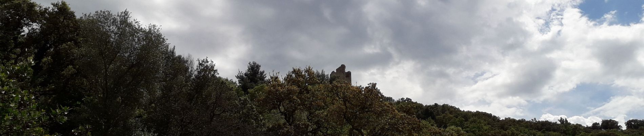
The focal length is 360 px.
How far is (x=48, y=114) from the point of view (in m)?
19.2

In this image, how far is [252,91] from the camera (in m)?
35.1

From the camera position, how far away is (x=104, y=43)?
18969 mm

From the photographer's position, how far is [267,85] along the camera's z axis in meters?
24.1

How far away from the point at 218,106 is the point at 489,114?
52.4 m

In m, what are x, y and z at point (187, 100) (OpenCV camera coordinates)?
(-7.95, 1.89, 21.52)

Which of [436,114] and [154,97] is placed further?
[436,114]

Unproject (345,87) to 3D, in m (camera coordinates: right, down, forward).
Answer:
(1.29, 1.03, 19.58)

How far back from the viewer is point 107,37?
19.0m

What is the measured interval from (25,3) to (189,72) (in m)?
9.58

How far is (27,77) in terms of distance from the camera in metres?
8.45

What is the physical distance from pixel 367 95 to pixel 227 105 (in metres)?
7.63

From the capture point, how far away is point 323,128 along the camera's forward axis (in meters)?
20.2

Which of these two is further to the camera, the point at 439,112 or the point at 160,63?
the point at 439,112

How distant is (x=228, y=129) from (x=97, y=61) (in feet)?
25.4

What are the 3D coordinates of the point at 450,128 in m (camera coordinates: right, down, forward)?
(11.44, 5.37, 32.44)

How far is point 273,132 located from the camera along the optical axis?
62.7 feet

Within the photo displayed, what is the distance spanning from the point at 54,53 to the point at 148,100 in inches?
268

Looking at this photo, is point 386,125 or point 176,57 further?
point 176,57

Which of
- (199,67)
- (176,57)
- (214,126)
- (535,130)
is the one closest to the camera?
(214,126)

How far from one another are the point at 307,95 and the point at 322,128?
2.02 m

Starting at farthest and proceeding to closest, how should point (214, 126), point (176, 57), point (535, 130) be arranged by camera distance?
point (535, 130), point (176, 57), point (214, 126)

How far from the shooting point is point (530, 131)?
4622 centimetres
